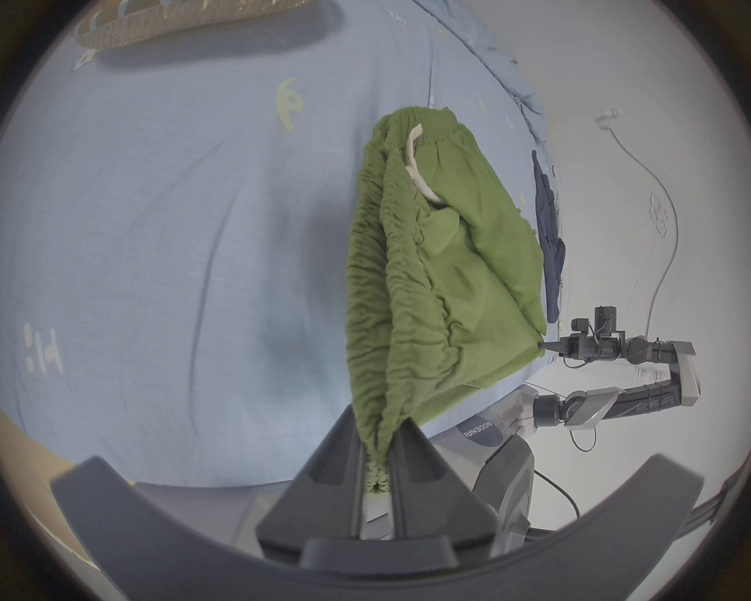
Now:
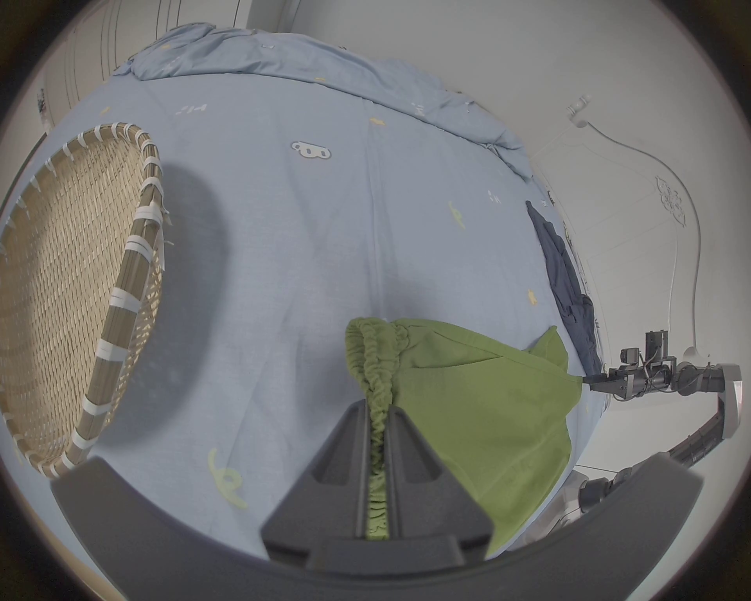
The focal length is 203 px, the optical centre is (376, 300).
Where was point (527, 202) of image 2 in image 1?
[533, 151]
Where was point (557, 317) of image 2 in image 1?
[537, 232]
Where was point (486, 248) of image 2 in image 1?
[497, 137]
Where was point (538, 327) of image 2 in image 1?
[523, 218]
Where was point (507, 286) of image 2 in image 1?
[507, 169]
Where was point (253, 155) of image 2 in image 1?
[359, 1]
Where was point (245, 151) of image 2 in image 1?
out of view
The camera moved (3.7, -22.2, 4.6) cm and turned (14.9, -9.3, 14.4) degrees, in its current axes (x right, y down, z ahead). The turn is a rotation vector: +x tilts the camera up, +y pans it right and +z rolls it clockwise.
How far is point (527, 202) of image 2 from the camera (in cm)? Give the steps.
In image 1: (533, 151)
Lens distortion: too large to triangulate
Estimated depth ≈ 51.4 cm
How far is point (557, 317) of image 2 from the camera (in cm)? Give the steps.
In image 1: (537, 232)
Lens distortion: too large to triangulate
Estimated depth ≈ 37.7 cm
